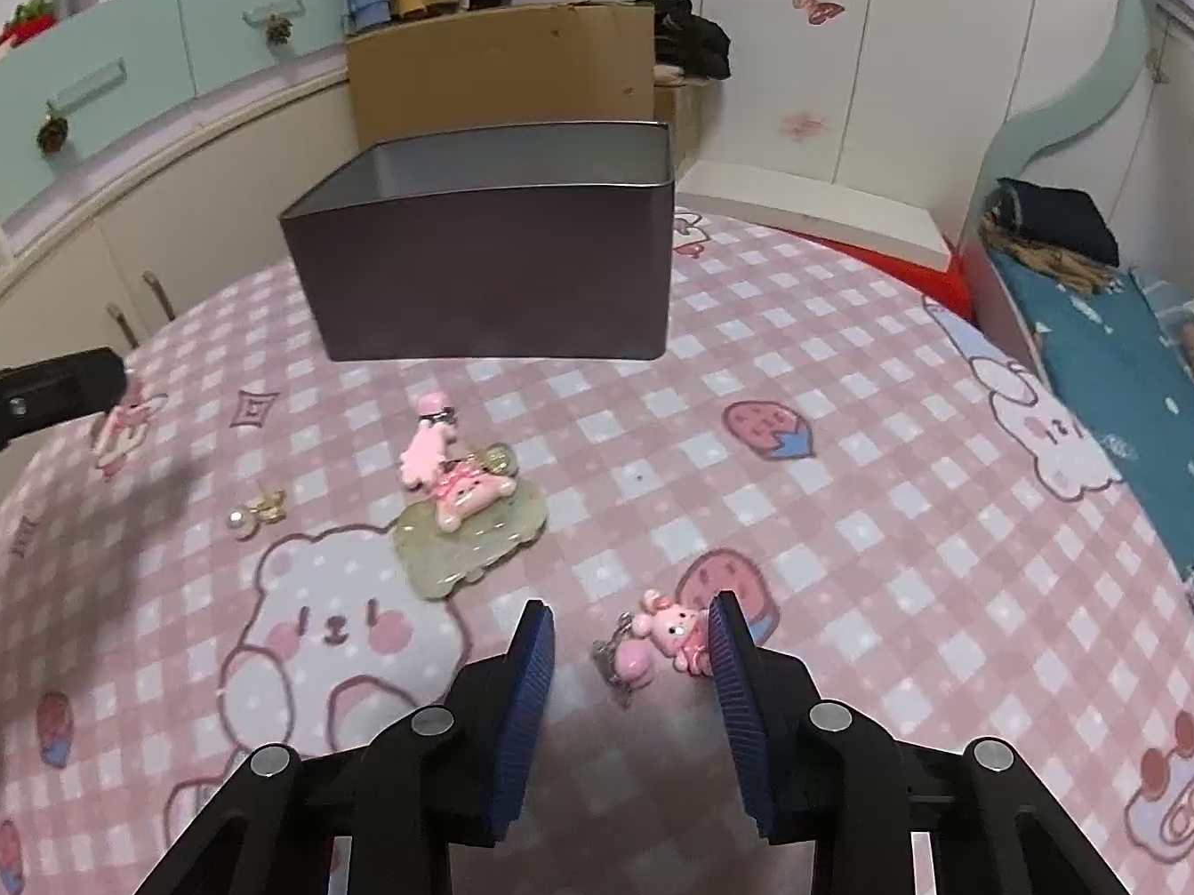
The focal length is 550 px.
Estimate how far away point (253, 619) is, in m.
0.13
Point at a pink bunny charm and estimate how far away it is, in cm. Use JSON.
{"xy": [672, 627], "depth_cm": 13.2}
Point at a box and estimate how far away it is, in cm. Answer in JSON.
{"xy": [529, 237], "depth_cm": 16.3}
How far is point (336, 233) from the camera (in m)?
0.16
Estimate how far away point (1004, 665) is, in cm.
12.3
